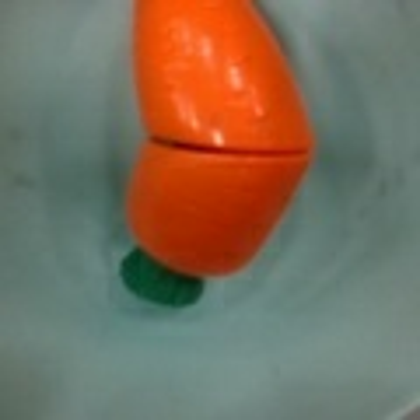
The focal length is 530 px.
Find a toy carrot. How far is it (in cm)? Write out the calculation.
Location: (229, 145)
Opposite edges: (147, 142), (308, 148)
Size in pixels = √((308 − 147)² + (148 − 142)²) = 161 px
Actual size ≈ 3.2 cm
Depth = focal length × actual size ÷ size in pixels = 530 × 3.2 ÷ 161 = 10.5 cm
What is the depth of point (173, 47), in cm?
10.1
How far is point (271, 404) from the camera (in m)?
0.122
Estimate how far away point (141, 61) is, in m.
0.106
